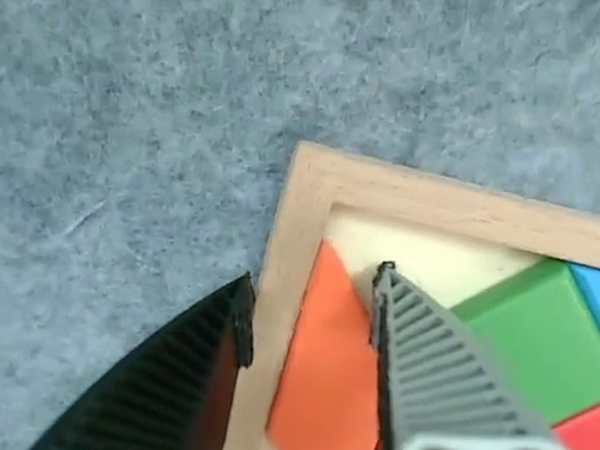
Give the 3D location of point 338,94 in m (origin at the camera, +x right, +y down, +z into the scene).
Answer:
(0.008, -0.028, 0.118)

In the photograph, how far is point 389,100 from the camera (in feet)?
0.389

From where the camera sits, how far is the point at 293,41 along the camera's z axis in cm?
11.4

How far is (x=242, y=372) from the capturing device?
13.1 cm

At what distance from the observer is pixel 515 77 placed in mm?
118

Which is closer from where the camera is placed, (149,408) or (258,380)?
(149,408)

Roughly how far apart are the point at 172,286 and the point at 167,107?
0.135 feet

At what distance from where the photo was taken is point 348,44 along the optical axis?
11.5 centimetres

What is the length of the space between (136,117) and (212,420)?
0.063m

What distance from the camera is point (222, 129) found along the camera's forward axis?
119 millimetres

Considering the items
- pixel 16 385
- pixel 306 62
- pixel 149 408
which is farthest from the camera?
pixel 16 385

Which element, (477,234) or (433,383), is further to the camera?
(477,234)

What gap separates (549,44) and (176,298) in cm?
9.7

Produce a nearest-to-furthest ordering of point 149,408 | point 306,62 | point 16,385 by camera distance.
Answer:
point 149,408
point 306,62
point 16,385

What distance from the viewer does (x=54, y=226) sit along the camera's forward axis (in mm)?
125

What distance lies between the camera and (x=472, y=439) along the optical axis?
0.257 ft

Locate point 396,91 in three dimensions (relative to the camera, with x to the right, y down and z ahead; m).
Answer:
(0.020, -0.028, 0.118)

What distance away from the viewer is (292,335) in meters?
0.129

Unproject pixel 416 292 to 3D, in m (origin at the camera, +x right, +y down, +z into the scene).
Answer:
(0.023, 0.013, 0.113)

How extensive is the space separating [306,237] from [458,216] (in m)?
0.032

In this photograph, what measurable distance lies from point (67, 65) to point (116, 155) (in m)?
0.021

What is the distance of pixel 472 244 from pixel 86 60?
0.299ft
